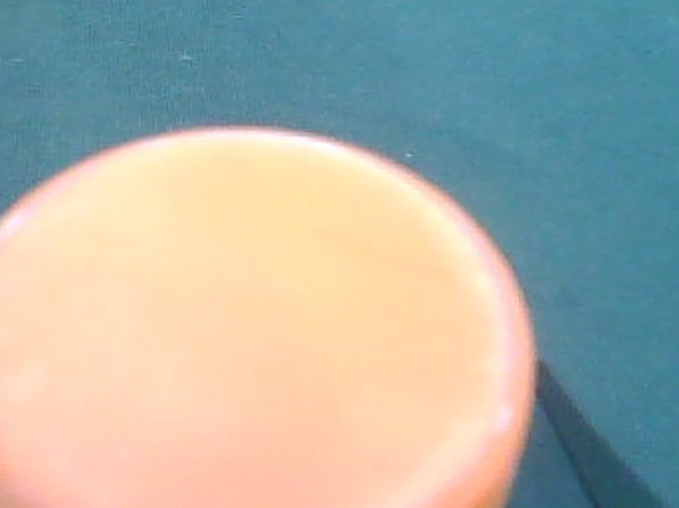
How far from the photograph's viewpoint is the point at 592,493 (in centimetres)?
9.4

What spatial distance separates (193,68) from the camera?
0.644 metres

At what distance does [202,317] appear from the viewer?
0.085 meters

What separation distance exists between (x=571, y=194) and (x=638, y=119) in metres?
0.087

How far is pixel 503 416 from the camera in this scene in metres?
0.080

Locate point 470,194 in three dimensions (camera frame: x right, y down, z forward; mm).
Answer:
(75, -35, 582)

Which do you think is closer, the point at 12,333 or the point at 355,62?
the point at 12,333

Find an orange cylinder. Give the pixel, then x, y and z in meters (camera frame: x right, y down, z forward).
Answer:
(230, 335), at (-0.009, 0.007, 0.084)

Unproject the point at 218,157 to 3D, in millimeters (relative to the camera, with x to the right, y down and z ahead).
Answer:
(-12, -10, 101)

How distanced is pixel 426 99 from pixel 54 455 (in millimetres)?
579

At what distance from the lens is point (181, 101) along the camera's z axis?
2.033 feet

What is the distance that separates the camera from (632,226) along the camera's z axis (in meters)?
0.574

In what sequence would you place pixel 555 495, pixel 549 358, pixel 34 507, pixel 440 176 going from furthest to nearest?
pixel 440 176 > pixel 549 358 > pixel 555 495 > pixel 34 507

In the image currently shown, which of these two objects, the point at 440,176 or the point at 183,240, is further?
the point at 440,176

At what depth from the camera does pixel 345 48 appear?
668mm

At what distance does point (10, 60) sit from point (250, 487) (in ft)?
2.035

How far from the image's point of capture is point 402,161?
0.596 meters

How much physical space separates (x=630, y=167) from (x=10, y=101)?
384 millimetres
